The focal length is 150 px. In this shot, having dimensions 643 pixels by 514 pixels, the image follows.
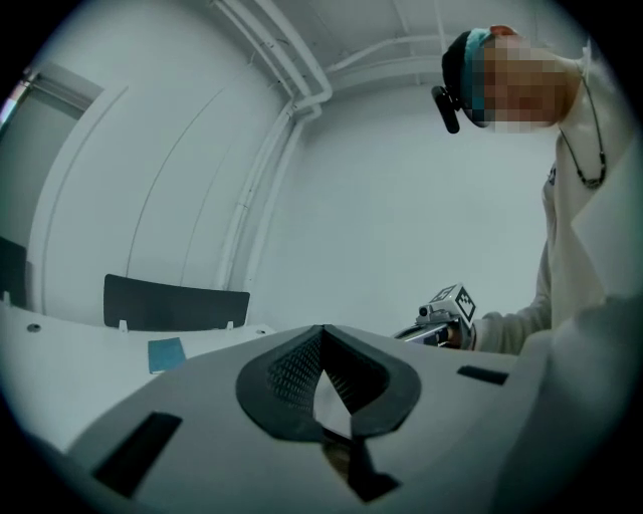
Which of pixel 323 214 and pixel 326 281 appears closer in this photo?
pixel 326 281

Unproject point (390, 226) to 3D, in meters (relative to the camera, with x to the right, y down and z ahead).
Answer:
(0.446, -0.184, 0.956)

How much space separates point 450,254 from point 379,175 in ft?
2.524

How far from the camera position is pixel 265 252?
3.886ft

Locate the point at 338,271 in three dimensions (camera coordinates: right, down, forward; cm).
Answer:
(10.0, 12.1, 102.7)

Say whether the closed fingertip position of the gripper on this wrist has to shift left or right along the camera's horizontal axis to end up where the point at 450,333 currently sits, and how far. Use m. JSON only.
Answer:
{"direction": "right", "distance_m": 0.203}

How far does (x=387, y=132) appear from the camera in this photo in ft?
3.737

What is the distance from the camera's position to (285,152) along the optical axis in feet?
3.984

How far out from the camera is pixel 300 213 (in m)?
1.275

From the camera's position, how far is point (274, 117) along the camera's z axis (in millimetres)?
1072

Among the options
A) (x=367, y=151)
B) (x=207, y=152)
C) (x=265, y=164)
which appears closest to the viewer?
(x=207, y=152)

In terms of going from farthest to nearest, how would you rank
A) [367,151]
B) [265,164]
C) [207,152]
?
[367,151], [265,164], [207,152]

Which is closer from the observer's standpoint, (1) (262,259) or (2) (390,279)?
(2) (390,279)

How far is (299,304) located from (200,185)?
1.026 metres

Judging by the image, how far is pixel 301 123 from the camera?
131.1 cm

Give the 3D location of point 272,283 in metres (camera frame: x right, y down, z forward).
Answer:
(-0.421, 0.248, 1.213)

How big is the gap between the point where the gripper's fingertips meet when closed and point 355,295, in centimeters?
88.3

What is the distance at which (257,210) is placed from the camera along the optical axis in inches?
42.81

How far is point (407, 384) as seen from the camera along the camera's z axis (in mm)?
39

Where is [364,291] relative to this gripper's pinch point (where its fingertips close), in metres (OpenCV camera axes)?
(0.250, 0.186, 0.816)

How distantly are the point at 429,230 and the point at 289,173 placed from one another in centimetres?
128.9

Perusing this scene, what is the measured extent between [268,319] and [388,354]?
127.8 centimetres

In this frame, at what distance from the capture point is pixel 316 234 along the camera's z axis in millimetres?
1160

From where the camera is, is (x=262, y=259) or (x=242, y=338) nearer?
(x=242, y=338)

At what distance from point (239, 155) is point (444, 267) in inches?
60.68

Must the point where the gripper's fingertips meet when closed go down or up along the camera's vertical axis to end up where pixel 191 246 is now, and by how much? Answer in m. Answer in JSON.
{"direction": "up", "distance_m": 0.096}

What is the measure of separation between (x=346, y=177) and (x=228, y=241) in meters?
1.020
